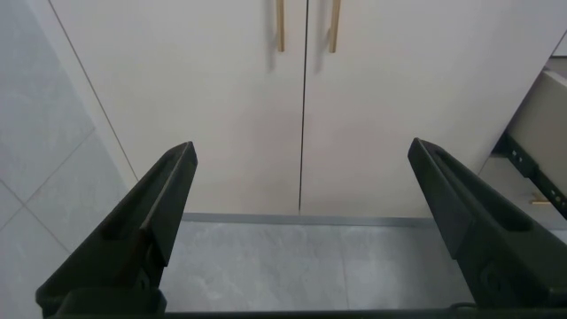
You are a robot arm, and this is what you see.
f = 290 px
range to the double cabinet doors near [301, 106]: 54.5 centimetres.
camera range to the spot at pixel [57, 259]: 49.3 centimetres.
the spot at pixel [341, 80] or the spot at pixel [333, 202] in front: The spot at pixel [341, 80].
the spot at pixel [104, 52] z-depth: 48.0 centimetres.
